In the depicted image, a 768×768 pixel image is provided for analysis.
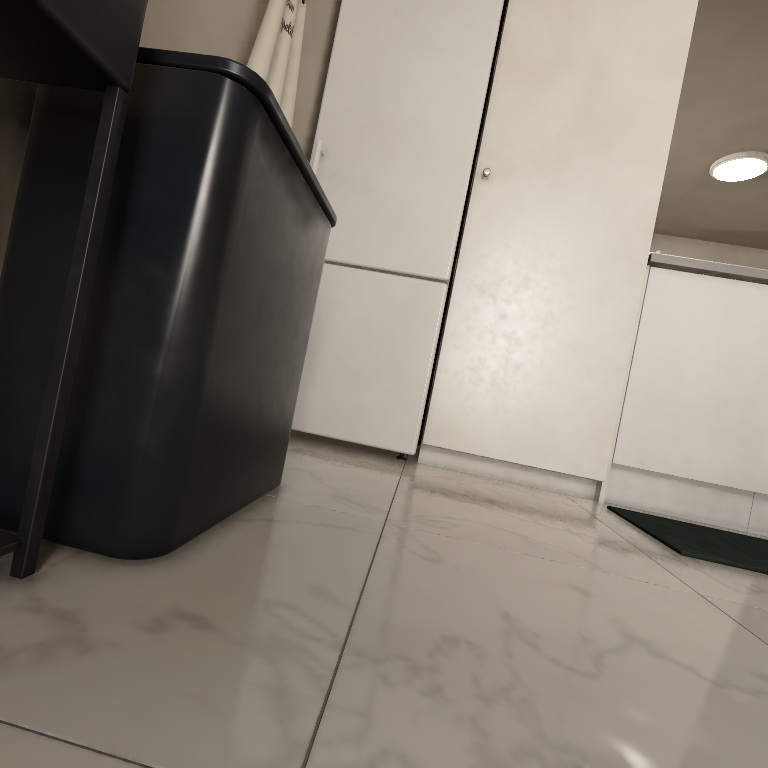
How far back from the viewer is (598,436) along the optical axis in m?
1.521

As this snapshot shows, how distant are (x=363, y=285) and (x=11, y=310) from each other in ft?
3.772

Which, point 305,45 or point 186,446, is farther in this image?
point 305,45

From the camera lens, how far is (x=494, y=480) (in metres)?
1.604

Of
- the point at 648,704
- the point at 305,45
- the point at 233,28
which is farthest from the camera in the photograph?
the point at 305,45

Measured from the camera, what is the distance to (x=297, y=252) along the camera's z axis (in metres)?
0.793

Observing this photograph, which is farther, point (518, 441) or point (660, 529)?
point (518, 441)

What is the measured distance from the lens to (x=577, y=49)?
1.560 meters

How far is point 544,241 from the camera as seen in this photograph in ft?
5.105

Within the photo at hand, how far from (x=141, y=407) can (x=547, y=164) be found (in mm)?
1598

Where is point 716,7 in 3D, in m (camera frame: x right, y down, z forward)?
(1.691, -1.915, 2.187)

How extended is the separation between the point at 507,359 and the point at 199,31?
125.0 centimetres

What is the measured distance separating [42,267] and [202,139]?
25.5 centimetres

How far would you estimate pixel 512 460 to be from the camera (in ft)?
5.085

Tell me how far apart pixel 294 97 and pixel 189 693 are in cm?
152.1

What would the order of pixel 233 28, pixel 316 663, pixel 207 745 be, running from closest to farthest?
pixel 207 745 < pixel 316 663 < pixel 233 28

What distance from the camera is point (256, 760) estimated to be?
0.295 m

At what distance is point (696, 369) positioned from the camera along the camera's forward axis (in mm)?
1531

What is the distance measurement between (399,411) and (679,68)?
1568mm

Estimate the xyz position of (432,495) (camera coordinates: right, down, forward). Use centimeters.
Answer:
(13.2, 30.4, 117.1)

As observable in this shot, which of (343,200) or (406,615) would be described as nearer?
(406,615)

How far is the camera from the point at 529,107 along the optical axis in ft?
5.159

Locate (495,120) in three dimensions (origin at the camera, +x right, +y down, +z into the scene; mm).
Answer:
(411, -971, 1584)
